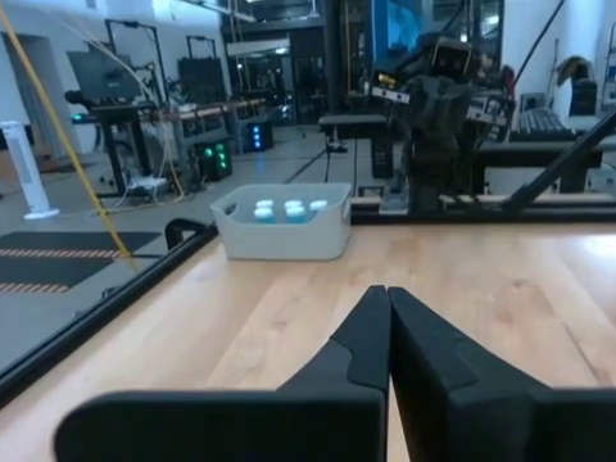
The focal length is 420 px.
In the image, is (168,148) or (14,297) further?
(168,148)

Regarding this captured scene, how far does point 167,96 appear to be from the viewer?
4.406m

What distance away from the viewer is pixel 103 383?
1.262 feet

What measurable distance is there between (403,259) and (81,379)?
0.391 meters

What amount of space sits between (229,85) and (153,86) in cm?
109.1

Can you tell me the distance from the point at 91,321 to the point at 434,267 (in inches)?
16.02

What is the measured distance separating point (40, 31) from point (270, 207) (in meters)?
5.447

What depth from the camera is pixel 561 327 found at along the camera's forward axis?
1.248 ft

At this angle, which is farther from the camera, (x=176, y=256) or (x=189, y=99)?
(x=189, y=99)

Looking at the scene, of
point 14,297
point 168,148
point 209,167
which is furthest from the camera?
point 209,167

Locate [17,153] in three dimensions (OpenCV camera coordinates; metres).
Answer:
(-2.594, -0.697, 4.002)

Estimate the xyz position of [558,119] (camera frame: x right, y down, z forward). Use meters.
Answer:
(0.703, -0.312, 1.096)

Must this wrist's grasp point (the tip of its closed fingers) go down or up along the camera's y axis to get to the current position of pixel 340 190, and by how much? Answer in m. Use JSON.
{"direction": "up", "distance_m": 0.086}

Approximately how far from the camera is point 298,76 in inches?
205.29

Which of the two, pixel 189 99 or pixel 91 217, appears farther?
pixel 189 99

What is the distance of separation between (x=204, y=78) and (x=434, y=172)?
4826mm

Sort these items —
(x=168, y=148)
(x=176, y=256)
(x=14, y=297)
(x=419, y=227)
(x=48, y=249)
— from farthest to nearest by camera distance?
(x=168, y=148) > (x=48, y=249) > (x=14, y=297) > (x=419, y=227) > (x=176, y=256)

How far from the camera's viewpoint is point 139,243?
322.7cm

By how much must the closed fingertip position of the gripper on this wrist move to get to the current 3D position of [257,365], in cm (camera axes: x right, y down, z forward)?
(-6.7, 10.2, 27.6)

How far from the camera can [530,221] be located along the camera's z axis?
649mm

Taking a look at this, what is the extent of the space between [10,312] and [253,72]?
379.8cm

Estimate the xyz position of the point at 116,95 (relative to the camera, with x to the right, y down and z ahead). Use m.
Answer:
(-1.754, -1.249, 4.028)

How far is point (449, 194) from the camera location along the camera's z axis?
70.8 cm

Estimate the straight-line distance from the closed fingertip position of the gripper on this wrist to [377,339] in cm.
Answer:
3.5

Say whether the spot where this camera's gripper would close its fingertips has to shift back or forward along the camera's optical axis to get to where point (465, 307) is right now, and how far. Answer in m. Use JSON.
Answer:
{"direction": "forward", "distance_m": 0.329}

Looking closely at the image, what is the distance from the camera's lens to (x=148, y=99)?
413.8 cm

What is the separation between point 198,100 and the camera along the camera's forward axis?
4936mm
